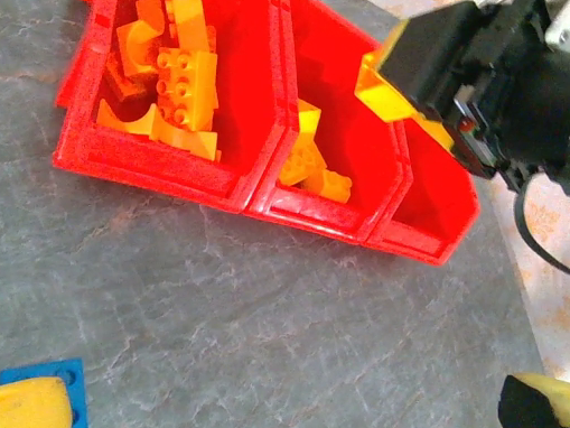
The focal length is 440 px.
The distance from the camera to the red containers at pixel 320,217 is 34 centimeters.
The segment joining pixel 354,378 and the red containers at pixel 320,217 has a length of 13 centimeters.
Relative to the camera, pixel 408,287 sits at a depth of 44 centimeters.
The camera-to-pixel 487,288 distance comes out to 55 centimeters.
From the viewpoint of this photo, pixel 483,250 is 58 centimeters away.
